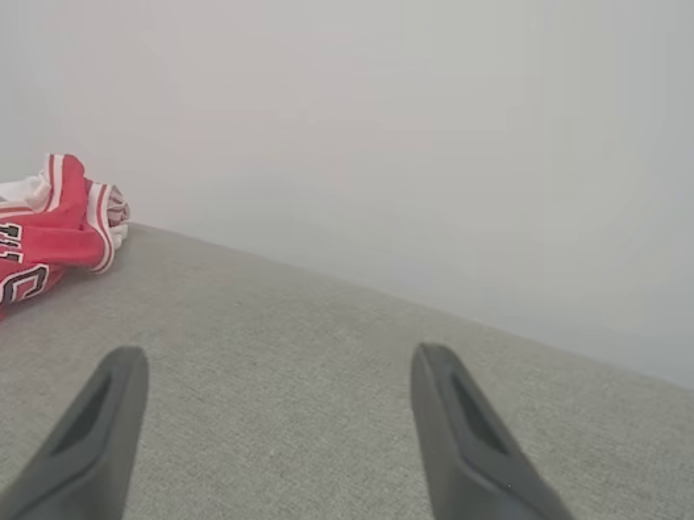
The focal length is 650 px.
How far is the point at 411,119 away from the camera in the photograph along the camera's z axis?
0.562 meters

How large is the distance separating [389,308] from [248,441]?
0.162 m

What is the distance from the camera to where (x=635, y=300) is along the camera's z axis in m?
0.537

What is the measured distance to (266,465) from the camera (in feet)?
1.015

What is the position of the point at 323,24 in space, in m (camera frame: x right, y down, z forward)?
(-0.021, -0.204, 0.563)

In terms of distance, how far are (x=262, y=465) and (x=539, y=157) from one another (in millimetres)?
338

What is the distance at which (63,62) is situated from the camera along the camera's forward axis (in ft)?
2.370

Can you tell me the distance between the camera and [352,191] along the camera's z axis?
613mm

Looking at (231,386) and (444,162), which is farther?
(444,162)

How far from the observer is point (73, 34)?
0.700 metres

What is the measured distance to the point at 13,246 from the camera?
17.13 inches

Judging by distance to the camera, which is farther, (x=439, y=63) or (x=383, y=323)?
(x=439, y=63)

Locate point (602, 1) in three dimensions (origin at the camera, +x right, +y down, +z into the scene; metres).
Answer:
(0.174, -0.178, 0.469)

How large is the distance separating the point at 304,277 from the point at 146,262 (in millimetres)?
129

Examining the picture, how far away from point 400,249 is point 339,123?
0.129 meters

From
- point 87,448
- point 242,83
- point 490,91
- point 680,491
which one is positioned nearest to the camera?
point 87,448

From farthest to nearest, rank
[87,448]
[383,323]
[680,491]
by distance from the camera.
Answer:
[383,323]
[680,491]
[87,448]

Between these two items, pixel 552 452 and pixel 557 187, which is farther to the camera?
pixel 557 187

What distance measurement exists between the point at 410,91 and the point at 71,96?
0.423 meters

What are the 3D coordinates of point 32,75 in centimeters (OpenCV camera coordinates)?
(-38.3, -22.6, 75.3)

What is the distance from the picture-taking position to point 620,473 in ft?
1.054

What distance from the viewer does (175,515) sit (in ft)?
0.924

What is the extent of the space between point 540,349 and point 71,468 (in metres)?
0.376
